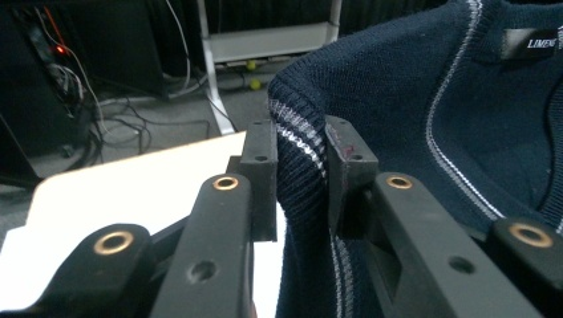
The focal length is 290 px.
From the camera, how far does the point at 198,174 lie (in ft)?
1.294

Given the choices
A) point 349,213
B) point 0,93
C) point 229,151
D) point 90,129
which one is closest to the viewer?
point 349,213

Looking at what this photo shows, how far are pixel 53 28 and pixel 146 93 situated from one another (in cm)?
52.7

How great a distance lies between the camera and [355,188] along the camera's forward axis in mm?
87

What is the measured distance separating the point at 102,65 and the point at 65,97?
0.265 metres

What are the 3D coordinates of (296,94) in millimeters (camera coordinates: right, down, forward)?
(6, -25, 112)

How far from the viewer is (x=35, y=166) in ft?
4.140

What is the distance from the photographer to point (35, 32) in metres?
1.331

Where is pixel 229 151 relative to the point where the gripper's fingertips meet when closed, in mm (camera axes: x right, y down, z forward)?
(-83, -7, 323)

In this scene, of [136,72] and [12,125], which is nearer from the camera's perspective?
[12,125]

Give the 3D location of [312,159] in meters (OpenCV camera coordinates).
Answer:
(0.011, 0.000, 0.100)

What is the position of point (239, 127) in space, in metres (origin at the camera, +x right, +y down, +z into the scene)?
(-0.227, -0.170, 1.555)

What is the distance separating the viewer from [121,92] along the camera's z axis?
1680mm

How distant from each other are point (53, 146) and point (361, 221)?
1.568m

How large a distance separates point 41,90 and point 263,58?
1.284 meters

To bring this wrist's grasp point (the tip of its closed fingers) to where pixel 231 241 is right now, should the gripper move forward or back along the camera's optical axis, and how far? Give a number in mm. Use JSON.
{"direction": "back", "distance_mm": 50}

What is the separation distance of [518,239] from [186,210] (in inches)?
12.48

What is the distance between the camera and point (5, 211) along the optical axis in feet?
3.661

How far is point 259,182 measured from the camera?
3.36 inches

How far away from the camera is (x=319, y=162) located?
0.100 meters

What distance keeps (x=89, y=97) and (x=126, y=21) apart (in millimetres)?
491

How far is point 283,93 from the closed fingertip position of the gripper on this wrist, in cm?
2.2

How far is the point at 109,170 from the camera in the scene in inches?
15.70

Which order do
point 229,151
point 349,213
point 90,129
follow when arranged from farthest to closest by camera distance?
point 90,129 → point 229,151 → point 349,213

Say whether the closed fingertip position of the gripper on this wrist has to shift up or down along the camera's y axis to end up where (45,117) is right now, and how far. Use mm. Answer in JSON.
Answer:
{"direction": "up", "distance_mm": 171}

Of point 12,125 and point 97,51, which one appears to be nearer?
point 12,125

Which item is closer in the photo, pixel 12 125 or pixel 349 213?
pixel 349 213
